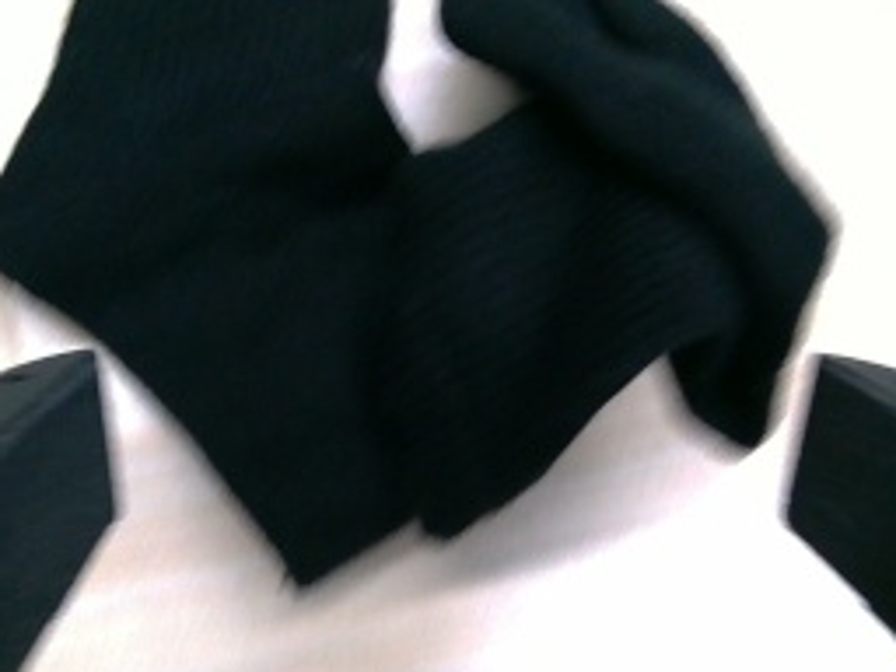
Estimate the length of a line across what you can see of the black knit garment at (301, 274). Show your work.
True size ≈ 16.8 cm
Endpoints: (8, 274), (817, 274)
Size in the image = 817 - 8 = 809 px
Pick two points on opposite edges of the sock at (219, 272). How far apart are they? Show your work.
True size ≈ 8.2 cm
Endpoints: (13, 276), (387, 269)
Size in the image = √((387 - 13)² + (276 - 269)²) = 374 px
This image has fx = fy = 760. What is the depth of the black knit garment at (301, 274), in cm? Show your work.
Depth = focal length · true size / size in the image = 760 · 16.8 / 809 = 15.8 cm
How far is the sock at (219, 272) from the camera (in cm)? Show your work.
Depth = focal length · true size / size in the image = 760 · 8.2 / 374 = 16.7 cm
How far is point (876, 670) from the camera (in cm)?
16.7
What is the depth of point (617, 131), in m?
0.154
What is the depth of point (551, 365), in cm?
15.3
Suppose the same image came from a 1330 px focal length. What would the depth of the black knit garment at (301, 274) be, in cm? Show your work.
Depth = focal length · true size / size in the image = 1330 · 16.8 / 809 = 27.6 cm
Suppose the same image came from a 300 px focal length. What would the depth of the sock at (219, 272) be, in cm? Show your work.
Depth = focal length · true size / size in the image = 300 · 8.2 / 374 = 6.6 cm
